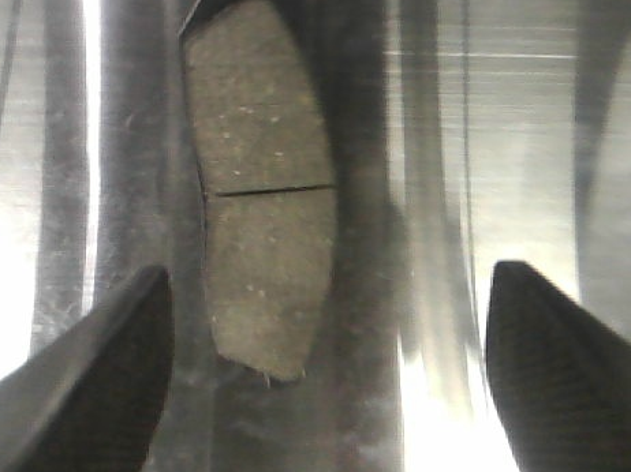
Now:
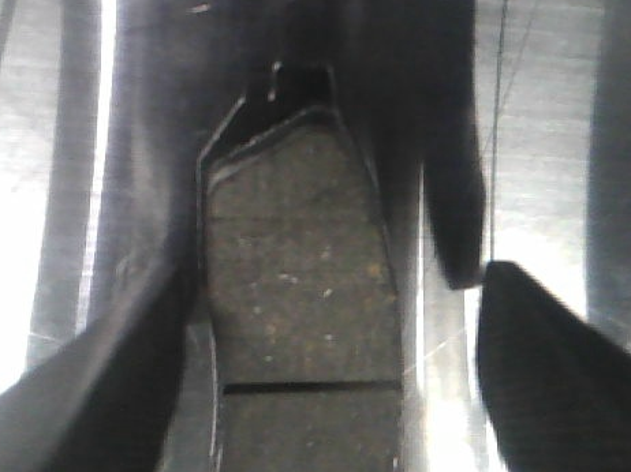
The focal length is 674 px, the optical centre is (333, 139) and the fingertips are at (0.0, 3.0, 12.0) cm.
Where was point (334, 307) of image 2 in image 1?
[280, 130]
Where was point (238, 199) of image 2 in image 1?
[205, 52]
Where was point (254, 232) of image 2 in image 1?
[219, 76]
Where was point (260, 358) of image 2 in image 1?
[231, 173]
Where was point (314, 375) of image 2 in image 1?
[271, 184]
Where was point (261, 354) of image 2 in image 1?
[232, 169]
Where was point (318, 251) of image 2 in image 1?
[265, 88]
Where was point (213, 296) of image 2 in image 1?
[194, 126]
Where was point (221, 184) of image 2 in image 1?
[193, 43]
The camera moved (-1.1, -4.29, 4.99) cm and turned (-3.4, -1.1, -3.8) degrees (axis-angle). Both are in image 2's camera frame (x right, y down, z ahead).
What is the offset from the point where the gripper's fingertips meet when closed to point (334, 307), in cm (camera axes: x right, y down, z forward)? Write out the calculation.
In image 1: (280, 130)
Lens distortion: small
Without the rotation = (280, 130) rotated by (3.4, 1.1, 3.8) degrees = (295, 87)
Disparity in y = 87 - 307 = -220 px
Pixels from centre = 87 - 139 = -52 px
Depth = (focal length · move down - pixels from centre · move ahead) / disparity = (674 · (-4.29) - (-52) · 4.99) / (-220) = (-2891.46 - (-259.48)) / (-220) = -2631.98 / (-220) = 12.0 cm
Right of the camera = (x - centre x) · depth / focal length = (334 - 333) · 12.0 / 674 = 0.0 cm
Down from the camera = (y - centre y) · depth / focal length = (307 - 139) · 12.0 / 674 = 3.0 cm
From the fingertips = (right, down, depth) - fingertips = (0.0, 3.0, 12.0) - (0.0, 3.0, 12.0) = (0.0, 0.0, 0.0) cm
Between the fingers? yes
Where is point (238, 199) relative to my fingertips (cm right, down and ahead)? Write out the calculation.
In image 1: (205, 52)
Lens distortion: small
Without the rotation = (205, 52) rotated by (3.4, 1.1, 3.8) degrees = (225, 3)
Disparity in y = 3 - 199 = -196 px
Pixels from centre = 3 - 139 = -136 px
Depth = (focal length · move down - pixels from centre · move ahead) / disparity = (674 · (-4.29) - (-136) · 4.99) / (-196) = (-2891.46 - (-678.64)) / (-196) = -2212.82 / (-196) = 11.3 cm
Right of the camera = (x - centre x) · depth / focal length = (238 - 333) · 11.3 / 674 = -1.6 cm
Down from the camera = (y - centre y) · depth / focal length = (199 - 139) · 11.3 / 674 = 1.0 cm
From the fingertips = (right, down, depth) - fingertips = (-1.6, 1.0, 11.3) - (0.0, 3.0, 12.0) = (-1.6, -2.0, -0.7) cm
Between the fingers? no
